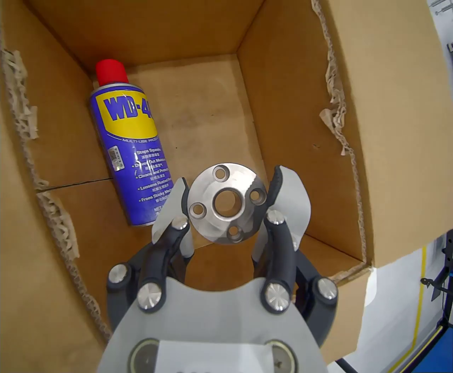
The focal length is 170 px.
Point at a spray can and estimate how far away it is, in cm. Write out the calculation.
Position in the image: (118, 105)
Opposite edges: (104, 149), (156, 132)
Span in pixels = sqrt((156 - 104)^2 + (149 - 132)^2) = 55 px
Real span ≈ 5.9 cm
Distance from the camera = focal length * real span / span in pixels = 170 * 5.9 / 55 = 18.2 cm
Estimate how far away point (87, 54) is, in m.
0.183
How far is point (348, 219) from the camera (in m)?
0.163
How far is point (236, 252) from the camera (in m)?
0.232
